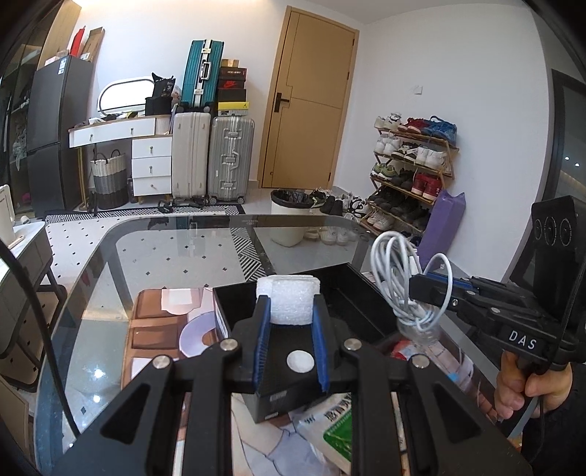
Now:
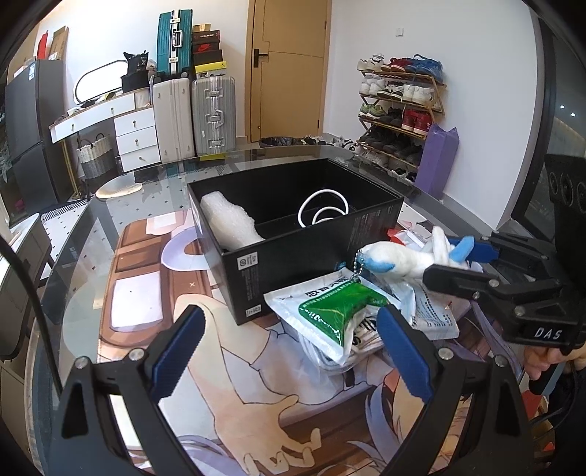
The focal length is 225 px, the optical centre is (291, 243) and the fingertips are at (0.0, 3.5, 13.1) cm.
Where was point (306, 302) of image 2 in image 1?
[329, 429]
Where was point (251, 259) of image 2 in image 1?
[281, 394]
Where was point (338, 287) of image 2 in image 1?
[350, 411]
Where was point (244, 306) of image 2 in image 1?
[266, 414]
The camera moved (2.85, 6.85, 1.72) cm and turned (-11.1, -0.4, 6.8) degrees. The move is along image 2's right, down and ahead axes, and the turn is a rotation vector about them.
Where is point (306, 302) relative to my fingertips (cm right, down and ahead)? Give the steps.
Match in image 1: (329, 429)
Lens distortion: too large to triangulate
Depth ~ 13.4 cm
Right of the camera = (x - centre x) * depth / focal length = (306 - 291) * 13.4 / 225 = 0.9 cm
Down from the camera = (y - centre y) * depth / focal length = (302 - 243) * 13.4 / 225 = 3.5 cm
From the fingertips = (right, down, depth) - fingertips = (0.9, 3.5, 13.4) - (0.0, 3.5, 13.1) = (0.9, 0.0, 0.3) cm
Would the fingertips close on that exact spot? yes
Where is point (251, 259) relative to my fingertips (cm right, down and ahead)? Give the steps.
Match in image 1: (281, 394)
Lens distortion: too large to triangulate
Depth ~ 13.2 cm
Right of the camera = (x - centre x) * depth / focal length = (251 - 291) * 13.2 / 225 = -2.3 cm
Down from the camera = (y - centre y) * depth / focal length = (259 - 243) * 13.2 / 225 = 0.9 cm
From the fingertips = (right, down, depth) - fingertips = (-2.3, 0.9, 13.2) - (0.0, 3.5, 13.1) = (-2.3, -2.6, 0.1) cm
Would the fingertips close on that exact spot? no
